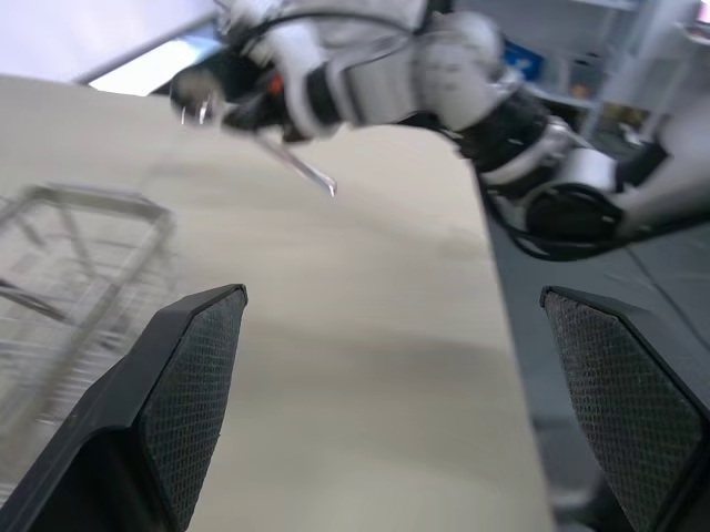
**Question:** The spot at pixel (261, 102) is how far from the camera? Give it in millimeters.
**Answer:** Approximately 344 mm

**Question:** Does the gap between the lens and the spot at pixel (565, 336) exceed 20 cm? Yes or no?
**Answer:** No

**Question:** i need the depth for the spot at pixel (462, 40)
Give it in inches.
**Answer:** Approximately 11.0 in

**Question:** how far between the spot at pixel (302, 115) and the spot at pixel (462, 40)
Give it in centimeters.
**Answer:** Approximately 12.5 cm

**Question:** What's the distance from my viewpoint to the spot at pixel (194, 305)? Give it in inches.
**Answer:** Approximately 3.1 in

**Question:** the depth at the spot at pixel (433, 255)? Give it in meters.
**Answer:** Approximately 0.455 m

